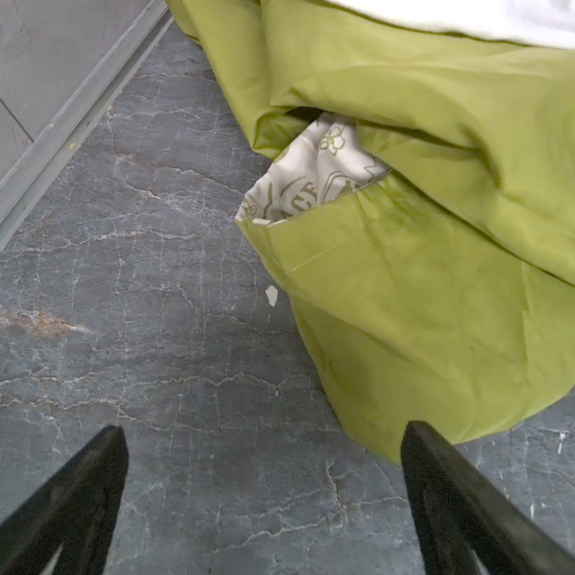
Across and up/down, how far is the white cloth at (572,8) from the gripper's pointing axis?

Right: 0.134 m, up: 0.111 m

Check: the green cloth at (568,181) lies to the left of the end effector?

No

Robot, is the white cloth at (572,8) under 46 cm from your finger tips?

Yes

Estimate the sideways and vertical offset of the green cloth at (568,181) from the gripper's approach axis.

Right: 0.103 m, up: 0.058 m

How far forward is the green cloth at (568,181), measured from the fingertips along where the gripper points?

0.050 m

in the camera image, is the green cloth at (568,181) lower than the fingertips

No

